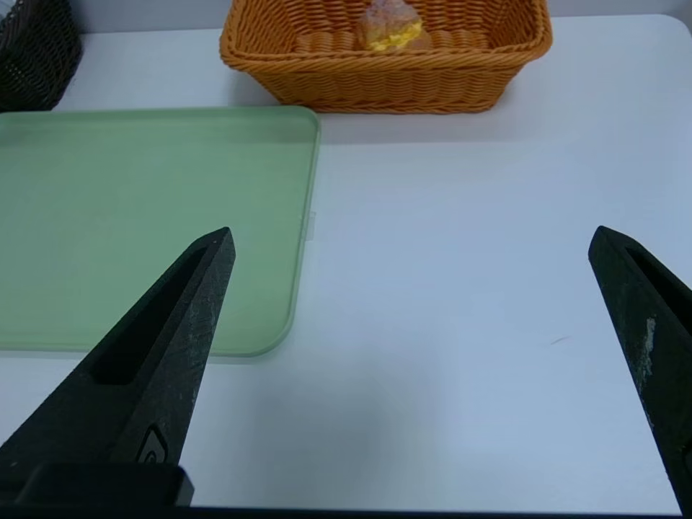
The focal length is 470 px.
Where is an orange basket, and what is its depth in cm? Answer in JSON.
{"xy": [287, 44], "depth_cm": 51.8}
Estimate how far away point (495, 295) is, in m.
0.365
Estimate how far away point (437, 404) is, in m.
0.325
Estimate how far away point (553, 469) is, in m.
0.299
